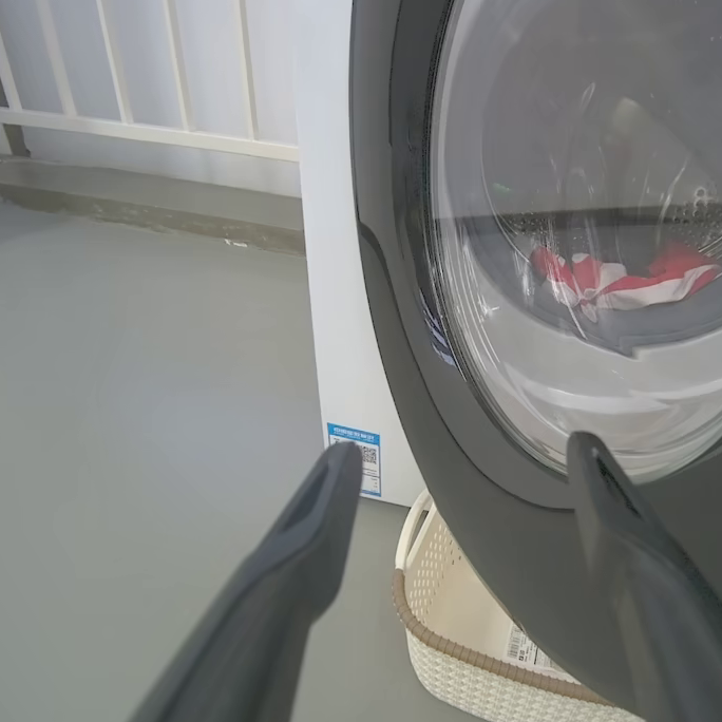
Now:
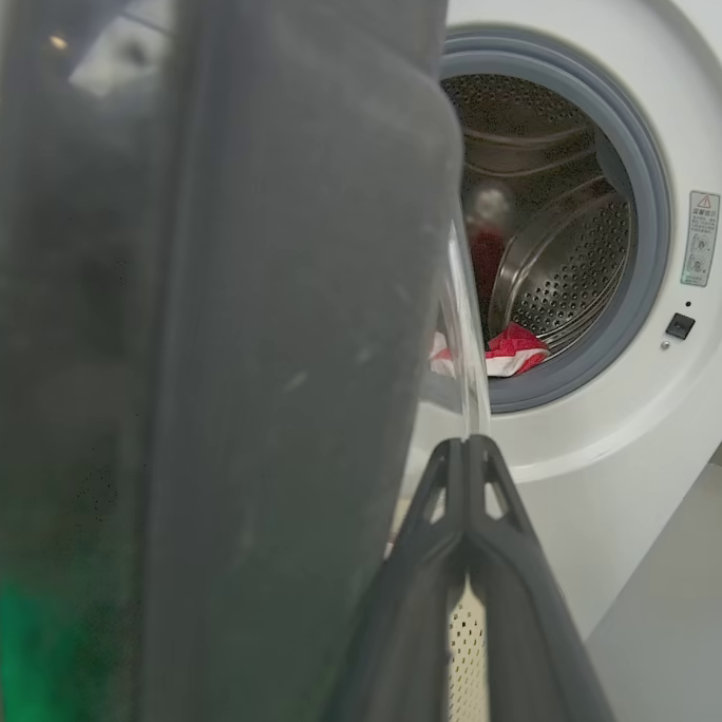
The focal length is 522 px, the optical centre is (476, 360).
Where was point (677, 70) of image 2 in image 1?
out of view
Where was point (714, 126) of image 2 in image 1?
out of view
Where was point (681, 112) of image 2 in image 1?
out of view
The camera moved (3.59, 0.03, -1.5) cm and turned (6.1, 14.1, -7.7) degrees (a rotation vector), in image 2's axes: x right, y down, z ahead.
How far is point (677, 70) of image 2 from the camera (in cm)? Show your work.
Match in image 1: out of view, so can't triangulate
Estimated depth: about 38.5 cm
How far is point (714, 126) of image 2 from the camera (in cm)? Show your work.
Match in image 1: out of view, so can't triangulate
Estimated depth: about 39.8 cm
